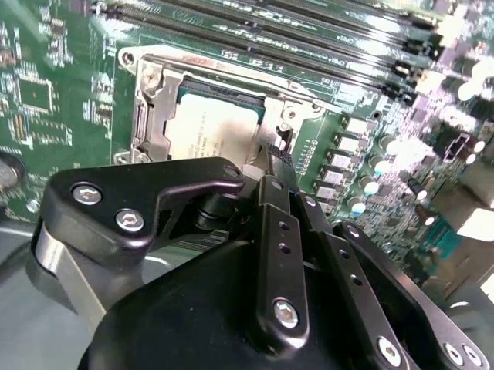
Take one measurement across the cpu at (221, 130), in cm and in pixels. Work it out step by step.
Actual span ≈ 4.4 cm
Edge pixels: (168, 124), (255, 135)
Span in pixels = √((255 − 168)² + (135 − 124)²) = 88 px
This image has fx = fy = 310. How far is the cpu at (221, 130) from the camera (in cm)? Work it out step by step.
Distance from the camera = focal length × actual span / span in pixels = 310 × 4.4 / 88 = 15.5 cm
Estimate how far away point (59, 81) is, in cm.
14.9
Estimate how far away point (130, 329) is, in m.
0.05
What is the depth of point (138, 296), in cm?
6.0
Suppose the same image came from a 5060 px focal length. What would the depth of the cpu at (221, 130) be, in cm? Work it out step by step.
Distance from the camera = focal length × actual span / span in pixels = 5060 × 4.4 / 88 = 253.0 cm
